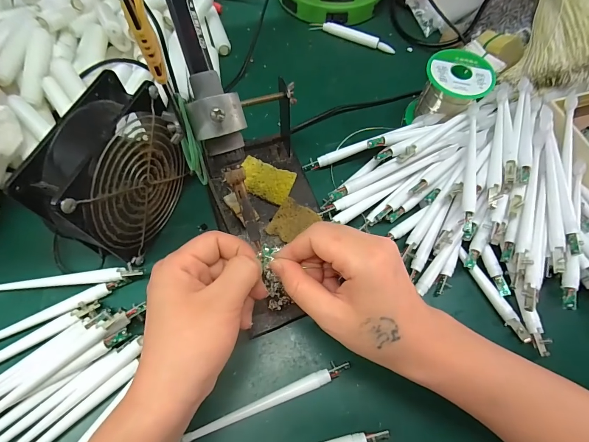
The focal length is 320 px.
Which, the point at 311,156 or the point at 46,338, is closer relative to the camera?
the point at 46,338

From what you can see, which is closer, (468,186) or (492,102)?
(468,186)

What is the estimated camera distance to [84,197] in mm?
208

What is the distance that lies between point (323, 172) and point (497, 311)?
21.4cm

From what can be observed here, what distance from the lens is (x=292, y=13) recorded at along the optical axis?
44.0cm

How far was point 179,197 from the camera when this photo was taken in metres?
0.32

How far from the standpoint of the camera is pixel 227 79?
39.3cm

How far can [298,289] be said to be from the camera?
20.5 centimetres

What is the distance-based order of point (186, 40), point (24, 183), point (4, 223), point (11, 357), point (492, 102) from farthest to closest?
point (492, 102) → point (4, 223) → point (11, 357) → point (24, 183) → point (186, 40)

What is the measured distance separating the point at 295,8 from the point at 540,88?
0.32 m

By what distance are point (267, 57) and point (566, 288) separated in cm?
40.8

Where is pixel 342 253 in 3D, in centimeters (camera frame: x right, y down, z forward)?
(2.9, 2.0, 18.8)

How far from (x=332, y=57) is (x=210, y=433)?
42.6 cm

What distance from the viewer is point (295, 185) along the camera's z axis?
32.7 cm

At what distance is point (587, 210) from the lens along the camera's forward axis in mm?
300

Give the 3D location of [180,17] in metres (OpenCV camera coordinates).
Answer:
(-0.060, -0.107, 0.170)

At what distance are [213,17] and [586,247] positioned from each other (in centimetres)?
49.3

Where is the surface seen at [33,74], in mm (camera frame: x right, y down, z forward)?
(-257, -145, 319)

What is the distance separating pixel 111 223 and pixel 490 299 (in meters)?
0.33

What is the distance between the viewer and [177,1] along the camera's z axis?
0.17m

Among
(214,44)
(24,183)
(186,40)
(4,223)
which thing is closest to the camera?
(186,40)

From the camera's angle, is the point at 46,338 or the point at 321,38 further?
the point at 321,38

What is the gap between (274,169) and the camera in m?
0.33
